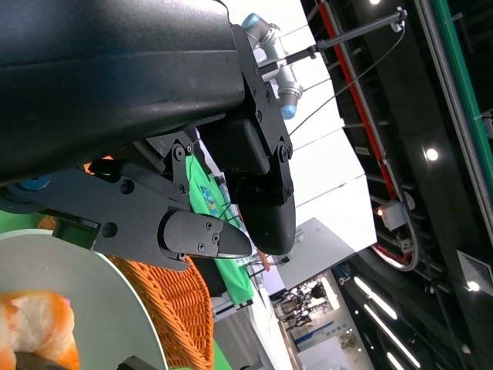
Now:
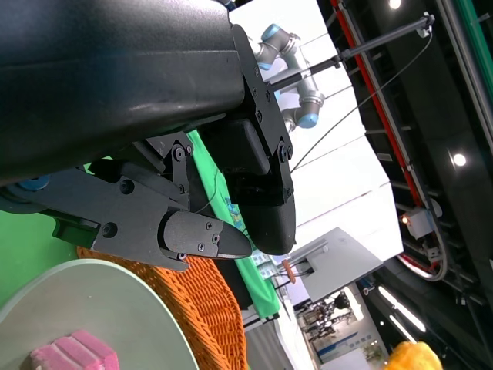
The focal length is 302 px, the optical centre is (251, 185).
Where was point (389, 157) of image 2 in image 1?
[366, 151]
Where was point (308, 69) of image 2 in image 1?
[284, 59]
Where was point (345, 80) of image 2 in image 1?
[323, 73]
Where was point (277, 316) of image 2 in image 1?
[251, 302]
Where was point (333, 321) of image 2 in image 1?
[309, 311]
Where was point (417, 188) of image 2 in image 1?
[392, 181]
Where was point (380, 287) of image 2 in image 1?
[355, 278]
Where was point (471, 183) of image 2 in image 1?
[442, 177]
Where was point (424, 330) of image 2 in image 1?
[395, 318]
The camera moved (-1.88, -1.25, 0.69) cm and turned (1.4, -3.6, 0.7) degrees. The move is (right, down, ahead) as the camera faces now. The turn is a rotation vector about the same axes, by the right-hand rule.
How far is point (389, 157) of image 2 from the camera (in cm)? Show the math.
In image 1: (366, 151)
Lens distortion: small
With the camera's turn undone = (366, 151) rotated by (-1.4, 3.6, -0.7) degrees = (388, 156)
Parallax in x = 388 - 389 = -1 px, too small to triangulate
Estimated depth ≈ 487.2 cm
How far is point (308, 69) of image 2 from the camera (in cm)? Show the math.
In image 1: (284, 59)
Lens distortion: small
With the camera's turn undone = (284, 59) rotated by (-1.4, 3.6, -0.7) degrees = (301, 66)
Parallax in x = 301 - 308 = -7 px, too small to triangulate
Estimated depth ≈ 90.3 cm
